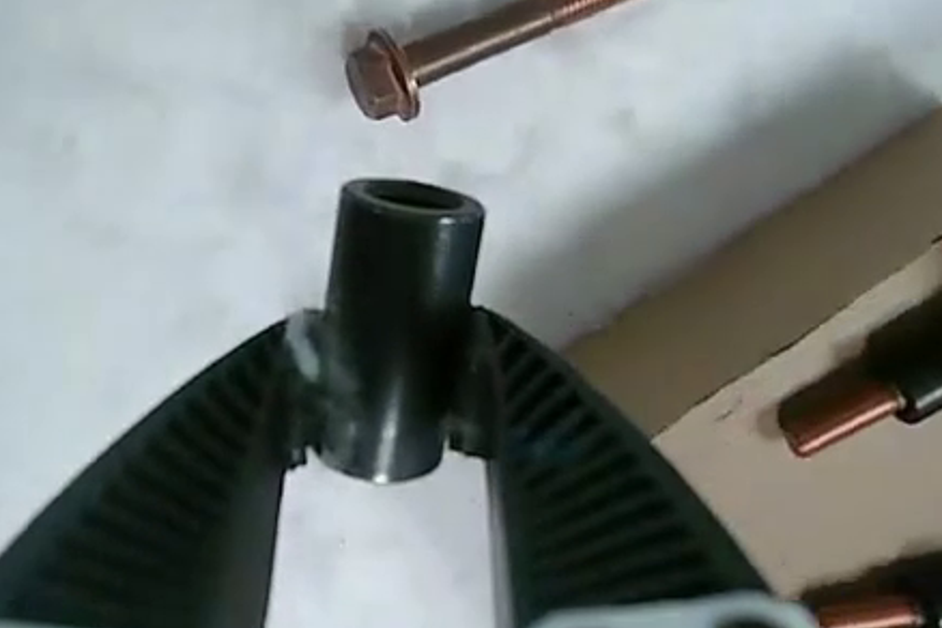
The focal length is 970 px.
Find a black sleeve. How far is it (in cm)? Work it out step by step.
Position in the image: (407, 257)
Opposite edges: (348, 474), (411, 182)
Apparent span = sqrt((411 - 348)^2 + (474 - 182)^2) = 299 px
Real span: about 4.1 cm
Depth = focal length * real span / apparent span = 970 * 4.1 / 299 = 13.3 cm
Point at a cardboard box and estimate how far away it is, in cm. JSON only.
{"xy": [751, 287], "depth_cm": 25.8}
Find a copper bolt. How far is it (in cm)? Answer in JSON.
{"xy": [497, 37], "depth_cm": 23.7}
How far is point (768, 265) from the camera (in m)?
0.263
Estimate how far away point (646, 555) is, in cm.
9.1
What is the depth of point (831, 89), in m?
0.274
